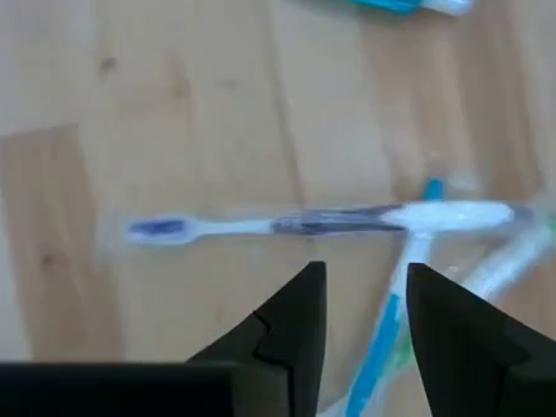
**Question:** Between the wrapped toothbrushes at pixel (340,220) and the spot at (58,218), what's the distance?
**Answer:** 12.9 centimeters

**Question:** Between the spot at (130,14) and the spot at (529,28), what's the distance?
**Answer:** 20.0 centimeters

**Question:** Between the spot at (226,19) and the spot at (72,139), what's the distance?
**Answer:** 9.1 centimeters

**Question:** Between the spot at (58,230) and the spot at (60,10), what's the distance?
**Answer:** 10.1 centimeters

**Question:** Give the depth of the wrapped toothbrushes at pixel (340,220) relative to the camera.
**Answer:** 19.5 centimeters

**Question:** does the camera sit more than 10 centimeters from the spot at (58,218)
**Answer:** Yes

